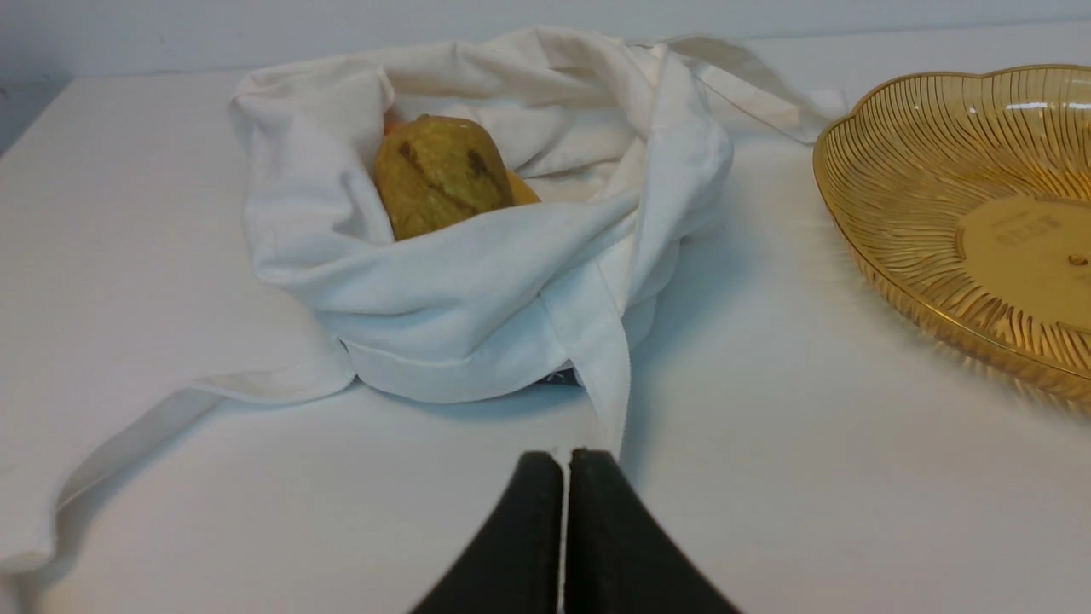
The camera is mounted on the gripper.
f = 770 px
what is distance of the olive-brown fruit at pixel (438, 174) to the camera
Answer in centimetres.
25.7 centimetres.
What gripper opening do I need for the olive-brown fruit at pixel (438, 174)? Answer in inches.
1.7 inches.
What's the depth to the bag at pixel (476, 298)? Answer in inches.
9.8 inches.
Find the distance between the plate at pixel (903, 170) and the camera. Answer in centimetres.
39.6 centimetres.
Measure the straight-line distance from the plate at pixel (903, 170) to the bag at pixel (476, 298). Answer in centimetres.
26.1 centimetres.
